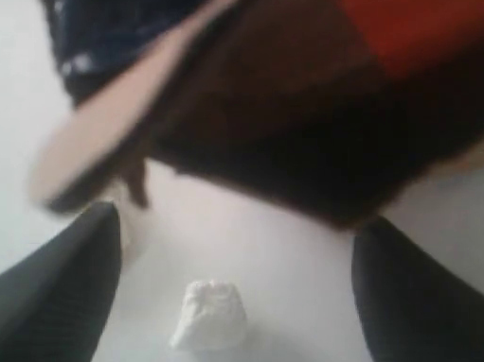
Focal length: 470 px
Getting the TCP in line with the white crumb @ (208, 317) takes 1 cm to the left and 4 cm down.
